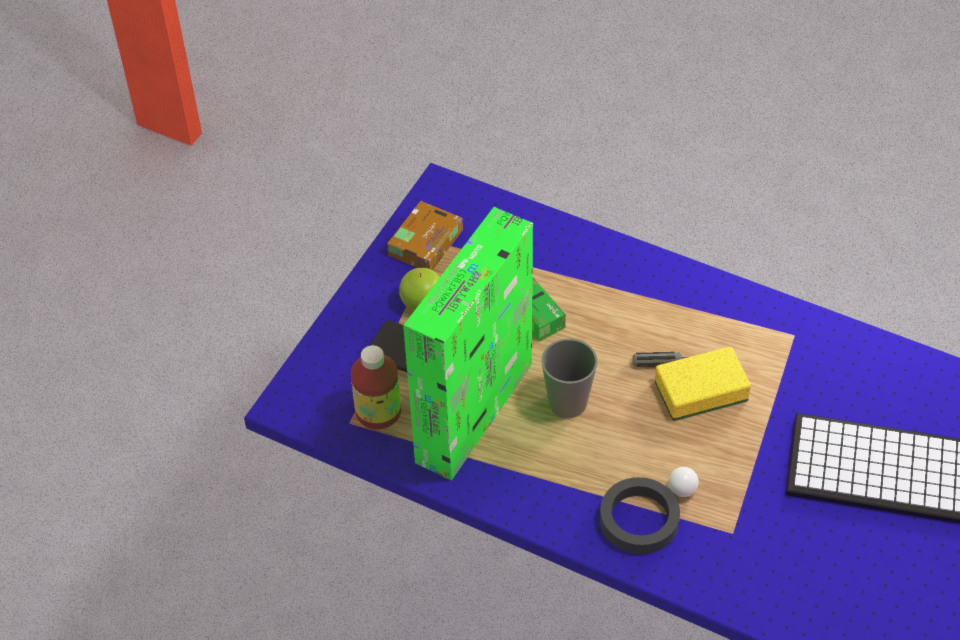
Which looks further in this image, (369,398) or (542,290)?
(542,290)

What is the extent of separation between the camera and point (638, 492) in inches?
91.93

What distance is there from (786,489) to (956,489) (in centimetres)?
22.2

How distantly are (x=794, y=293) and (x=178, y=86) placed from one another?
1.366 meters

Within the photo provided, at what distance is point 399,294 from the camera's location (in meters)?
2.566

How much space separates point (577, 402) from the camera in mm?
2389

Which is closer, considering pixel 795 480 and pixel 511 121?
pixel 795 480

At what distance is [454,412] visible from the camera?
2.262m

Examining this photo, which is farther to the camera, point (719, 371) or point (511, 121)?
point (511, 121)

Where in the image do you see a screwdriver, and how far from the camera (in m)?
(655,358), 2.460 m

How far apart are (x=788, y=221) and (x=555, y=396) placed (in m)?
1.468

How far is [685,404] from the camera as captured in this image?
94.14 inches

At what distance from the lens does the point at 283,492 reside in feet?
10.854

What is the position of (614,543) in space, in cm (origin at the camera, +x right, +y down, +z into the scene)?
(17.6, 29.2, 229.0)

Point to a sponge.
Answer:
[702, 383]

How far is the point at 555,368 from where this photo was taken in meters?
2.415

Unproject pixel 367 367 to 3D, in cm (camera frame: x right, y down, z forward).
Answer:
(-15.0, 6.3, 233.6)

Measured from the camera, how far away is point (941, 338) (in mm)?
3506

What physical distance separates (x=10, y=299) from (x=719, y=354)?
5.757 feet
